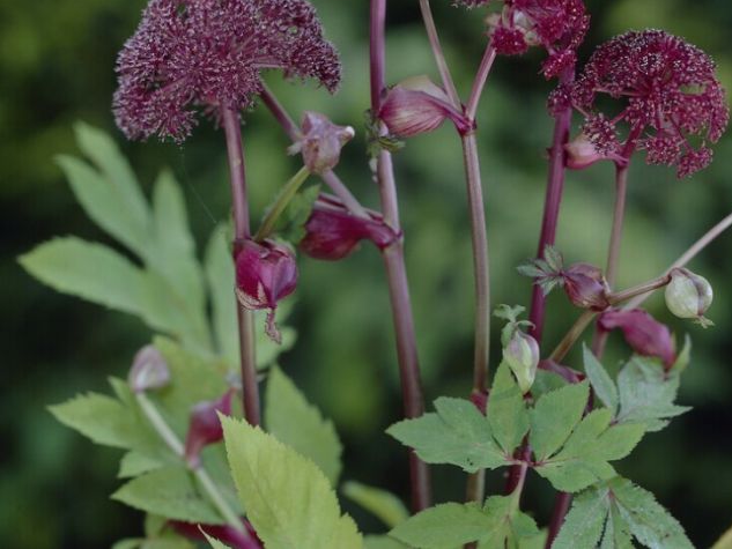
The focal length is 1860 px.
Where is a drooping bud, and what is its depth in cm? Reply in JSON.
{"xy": [341, 230], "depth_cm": 80.1}
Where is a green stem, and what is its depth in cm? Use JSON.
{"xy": [197, 469], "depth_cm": 86.7}
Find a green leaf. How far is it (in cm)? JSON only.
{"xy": [301, 424], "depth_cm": 93.7}
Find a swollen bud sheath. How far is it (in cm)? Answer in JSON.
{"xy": [522, 357], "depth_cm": 71.3}
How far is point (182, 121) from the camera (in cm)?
74.9
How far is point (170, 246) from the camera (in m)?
1.057
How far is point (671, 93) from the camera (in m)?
0.731
